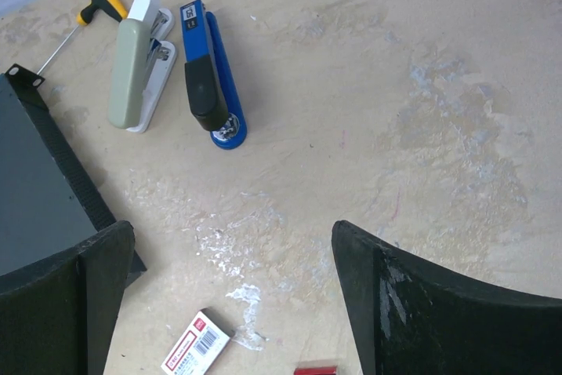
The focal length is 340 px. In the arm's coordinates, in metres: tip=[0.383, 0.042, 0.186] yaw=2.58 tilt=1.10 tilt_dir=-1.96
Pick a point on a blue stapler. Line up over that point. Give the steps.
Blue stapler: pixel (214, 102)
Going straight down, the gripper lands at: (297, 240)
Offset right in the image ≈ -0.052 m
Offset up in the image ≈ 0.110 m
Image right, in the arm's axes = (cos(yaw), sin(yaw)) = (cos(2.58), sin(2.58)) = (-0.846, 0.533)
Image up, in the arm's axes = (-sin(yaw), cos(yaw)) = (-0.533, -0.846)
Move = offset right × image right + offset up × image up = -0.052 × (-0.846, 0.533) + 0.110 × (-0.533, -0.846) = (-0.015, -0.121) m
New position = tip + move = (0.383, 0.042) + (-0.015, -0.121) = (0.368, -0.079) m
Length of the move = √((-0.015)² + (-0.121)²) = 0.122 m
Lined up to begin with (within 0.02 m)? 0.122 ≥ 0.02, so no
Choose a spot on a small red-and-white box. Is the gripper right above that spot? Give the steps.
Small red-and-white box: pixel (203, 341)
Going straight down, the gripper lands at: (297, 240)
Offset right in the image ≈ -0.087 m
Offset up in the image ≈ -0.091 m
Image right, in the arm's axes = (cos(yaw), sin(yaw)) = (cos(2.58), sin(2.58)) = (-0.846, 0.533)
Image up, in the arm's axes = (-sin(yaw), cos(yaw)) = (-0.533, -0.846)
Move = offset right × image right + offset up × image up = -0.087 × (-0.846, 0.533) + (-0.091) × (-0.533, -0.846) = (0.122, 0.031) m
New position = tip + move = (0.383, 0.042) + (0.122, 0.031) = (0.505, 0.073) m
Length of the move = √(0.122² + 0.031²) = 0.126 m
Lined up (within 0.02 m)? 0.126 ≥ 0.02, so no
